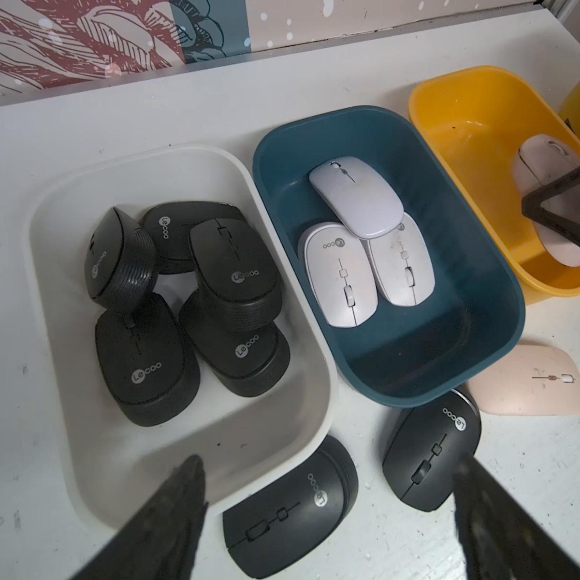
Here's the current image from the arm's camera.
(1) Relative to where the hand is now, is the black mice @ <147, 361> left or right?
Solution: Left.
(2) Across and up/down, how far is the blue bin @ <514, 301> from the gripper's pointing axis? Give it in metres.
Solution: Right 0.152 metres, down 0.044 metres.
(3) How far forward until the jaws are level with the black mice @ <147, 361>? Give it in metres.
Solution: 0.123 metres.
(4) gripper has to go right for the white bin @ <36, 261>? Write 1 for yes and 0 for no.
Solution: 0
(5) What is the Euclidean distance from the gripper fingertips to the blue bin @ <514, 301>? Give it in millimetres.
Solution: 230 millimetres.
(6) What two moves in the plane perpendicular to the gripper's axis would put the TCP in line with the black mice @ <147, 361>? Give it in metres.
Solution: Left 0.129 metres, down 0.065 metres.
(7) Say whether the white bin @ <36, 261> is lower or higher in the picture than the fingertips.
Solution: Higher.
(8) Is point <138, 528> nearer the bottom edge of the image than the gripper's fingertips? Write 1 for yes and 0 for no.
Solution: 1.
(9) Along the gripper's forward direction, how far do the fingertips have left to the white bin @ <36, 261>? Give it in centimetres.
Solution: 14.0 centimetres.
